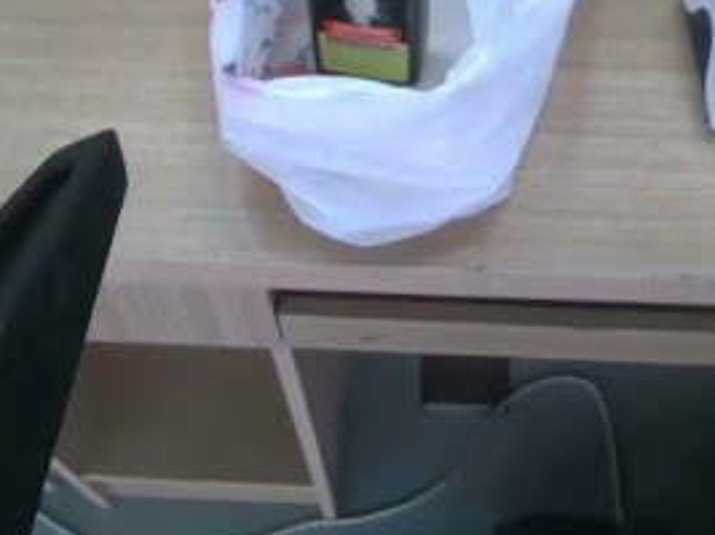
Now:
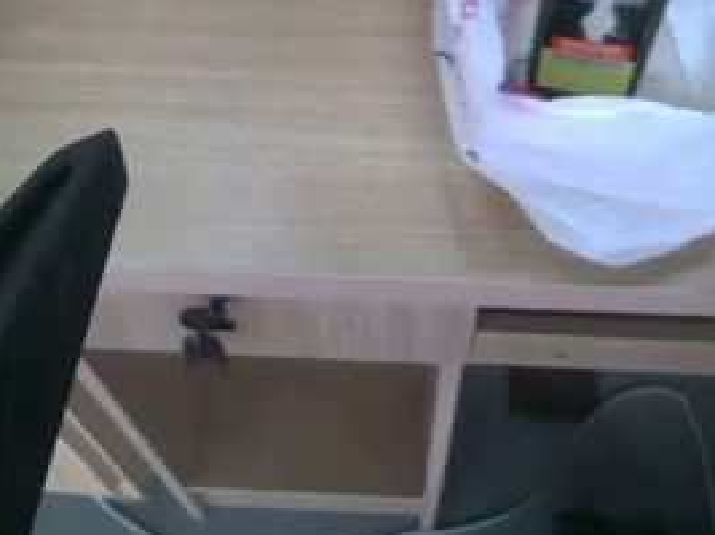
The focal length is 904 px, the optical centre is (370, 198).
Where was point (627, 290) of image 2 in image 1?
[392, 270]
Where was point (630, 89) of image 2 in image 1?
[405, 71]
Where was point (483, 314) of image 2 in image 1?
[277, 296]
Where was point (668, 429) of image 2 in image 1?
[576, 417]
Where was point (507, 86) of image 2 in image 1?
[246, 69]
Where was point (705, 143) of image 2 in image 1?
[433, 121]
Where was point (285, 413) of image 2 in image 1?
[185, 402]
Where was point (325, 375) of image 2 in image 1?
[227, 365]
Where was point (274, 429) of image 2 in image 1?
[173, 418]
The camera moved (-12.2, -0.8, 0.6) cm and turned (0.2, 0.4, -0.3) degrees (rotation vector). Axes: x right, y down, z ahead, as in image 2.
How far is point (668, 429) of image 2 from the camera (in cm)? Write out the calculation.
Same point in image 1: (576, 417)
Lens distortion: small
Without the rotation = (576, 417) rotated by (-0.2, -0.4, 0.3) degrees = (568, 421)
Shift in x = 568 − 668 = -100 px
Pixels from centre = 568 − 370 = 198 px
Depth = (focal length × move right − pixels from centre × move ahead) ÷ shift = (904 × (-12.2) − 198 × 0.6) ÷ (-100) = (-11028.8 − 118.8) ÷ (-100) = -11147.6 ÷ (-100) = 111.5 cm
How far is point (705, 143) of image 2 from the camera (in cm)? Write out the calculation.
Same point in image 1: (433, 121)
Lens distortion: small
Without the rotation = (433, 121) rotated by (-0.2, -0.4, 0.3) degrees = (427, 125)
Shift in x = 427 − 705 = -278 px
Pixels from centre = 427 − 370 = 57 px
Depth = (focal length × move right − pixels from centre × move ahead) ÷ shift = (904 × (-12.2) − 57 × 0.6) ÷ (-278) = (-11028.8 − 34.2) ÷ (-278) = -11063 ÷ (-278) = 39.8 cm
